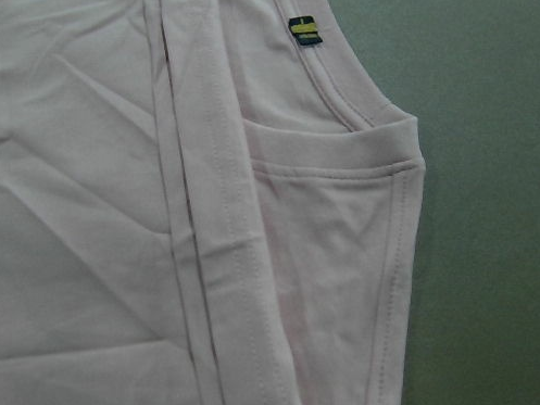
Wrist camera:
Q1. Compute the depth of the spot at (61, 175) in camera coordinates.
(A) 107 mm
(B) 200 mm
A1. B

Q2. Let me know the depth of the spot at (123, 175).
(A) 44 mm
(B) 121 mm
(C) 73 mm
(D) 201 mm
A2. D

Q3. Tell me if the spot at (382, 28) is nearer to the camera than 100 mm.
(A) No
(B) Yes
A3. A

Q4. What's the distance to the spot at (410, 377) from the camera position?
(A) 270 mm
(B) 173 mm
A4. B

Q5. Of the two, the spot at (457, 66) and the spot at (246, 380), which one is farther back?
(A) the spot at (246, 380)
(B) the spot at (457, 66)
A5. B

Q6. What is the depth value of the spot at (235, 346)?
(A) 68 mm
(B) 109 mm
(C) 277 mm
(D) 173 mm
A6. D

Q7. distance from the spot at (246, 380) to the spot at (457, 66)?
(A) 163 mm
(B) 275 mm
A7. A

